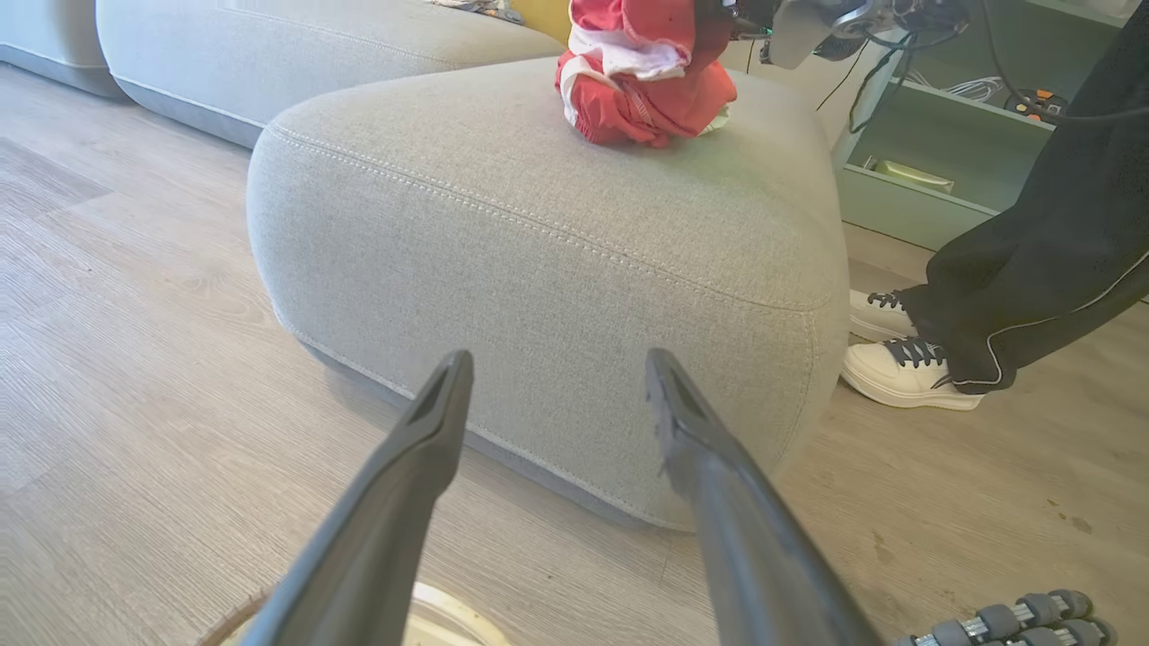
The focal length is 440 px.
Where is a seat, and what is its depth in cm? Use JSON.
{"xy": [538, 233], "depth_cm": 31.5}
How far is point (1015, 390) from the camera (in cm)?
84.6
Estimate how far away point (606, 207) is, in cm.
31.8
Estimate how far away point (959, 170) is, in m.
1.310
